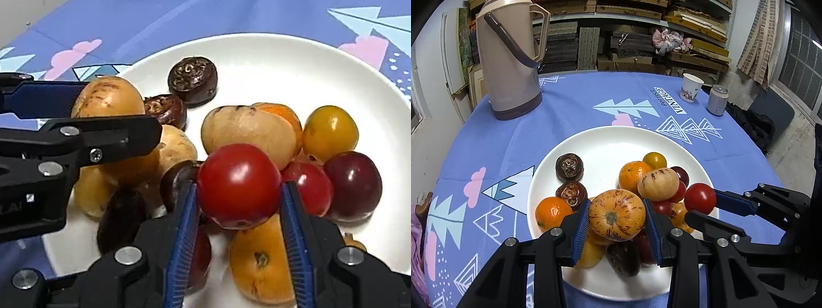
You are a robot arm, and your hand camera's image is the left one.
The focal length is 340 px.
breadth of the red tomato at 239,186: 28 mm
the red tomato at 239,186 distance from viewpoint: 108 mm
